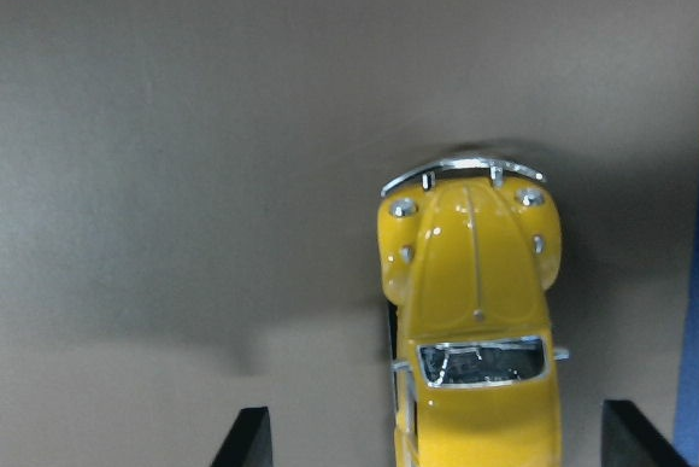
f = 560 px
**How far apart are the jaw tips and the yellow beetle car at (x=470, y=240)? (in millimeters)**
Approx. 56 mm.

